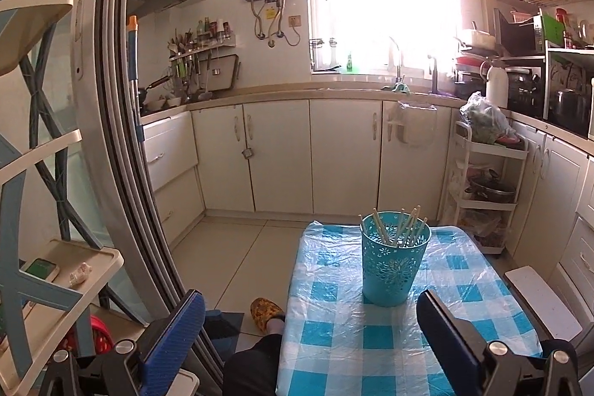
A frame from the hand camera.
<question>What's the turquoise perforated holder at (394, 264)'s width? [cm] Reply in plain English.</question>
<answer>The turquoise perforated holder at (394, 264) has a width of 11.1 cm.</answer>
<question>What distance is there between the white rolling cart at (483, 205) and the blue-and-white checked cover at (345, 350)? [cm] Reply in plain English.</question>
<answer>From the white rolling cart at (483, 205) to the blue-and-white checked cover at (345, 350) it is 104.4 cm.</answer>
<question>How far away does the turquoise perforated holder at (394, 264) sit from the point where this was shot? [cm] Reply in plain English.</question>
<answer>The turquoise perforated holder at (394, 264) sits 43.1 cm from the camera.</answer>
